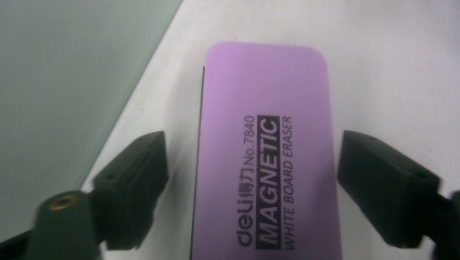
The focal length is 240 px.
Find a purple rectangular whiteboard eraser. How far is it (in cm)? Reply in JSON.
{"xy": [266, 213], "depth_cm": 8.2}
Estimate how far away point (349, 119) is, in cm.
12.5
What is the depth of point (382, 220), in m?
0.07
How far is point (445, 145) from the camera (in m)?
0.12
